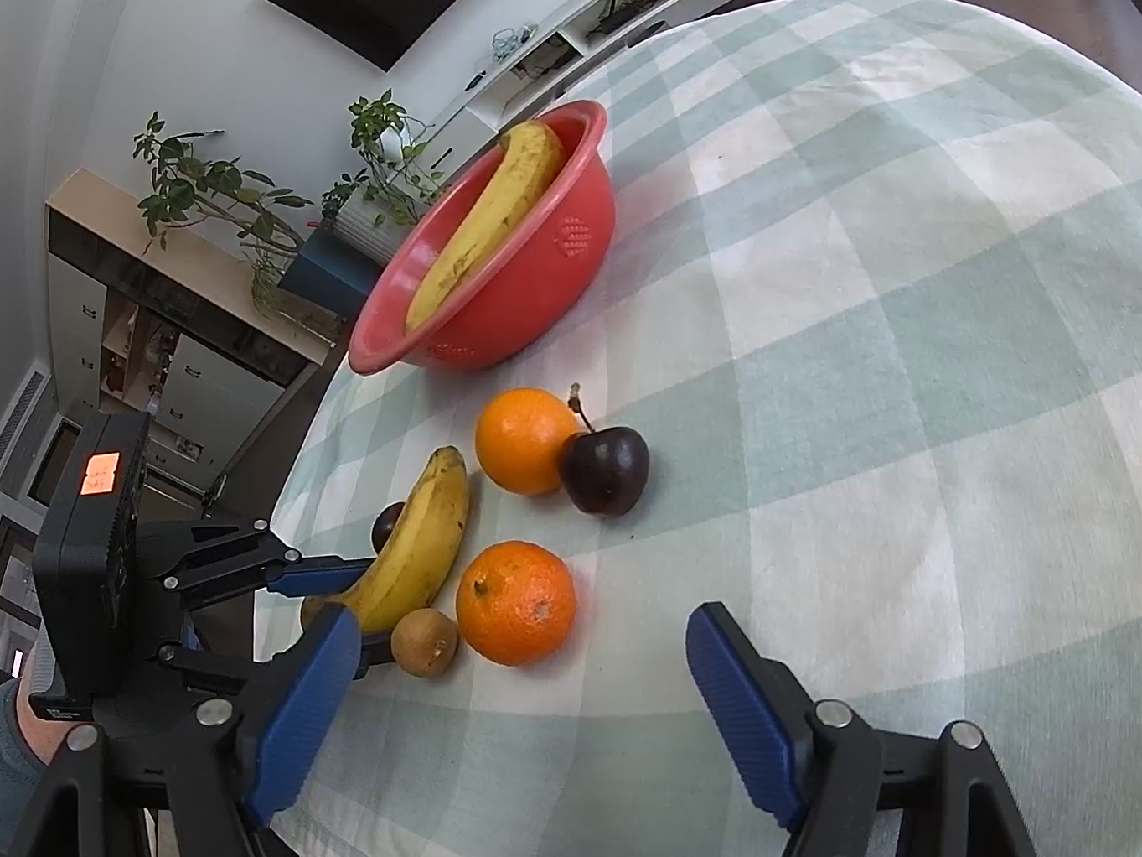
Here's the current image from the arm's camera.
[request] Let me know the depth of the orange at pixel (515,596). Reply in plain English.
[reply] Estimated at 0.145 m.
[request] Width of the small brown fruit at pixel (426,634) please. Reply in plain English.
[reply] About 0.025 m.
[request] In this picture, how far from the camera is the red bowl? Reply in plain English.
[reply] I'd say 0.204 m.
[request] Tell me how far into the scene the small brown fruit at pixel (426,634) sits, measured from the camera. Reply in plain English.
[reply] The camera is 0.183 m from the small brown fruit at pixel (426,634).
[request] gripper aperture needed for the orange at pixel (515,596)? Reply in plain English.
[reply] roughly 0.037 m
